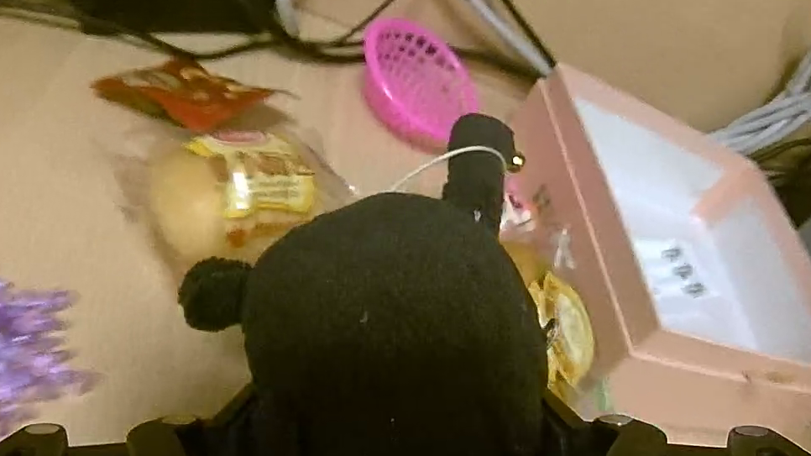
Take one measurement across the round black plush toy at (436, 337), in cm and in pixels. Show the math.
Actual size ≈ 5.7 cm
Opposite edges: (249, 367), (539, 321)
Apparent size = √((539 − 249)² + (367 − 321)²) = 294 px
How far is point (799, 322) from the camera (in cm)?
35.4
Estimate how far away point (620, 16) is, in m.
0.400
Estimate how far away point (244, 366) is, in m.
0.218
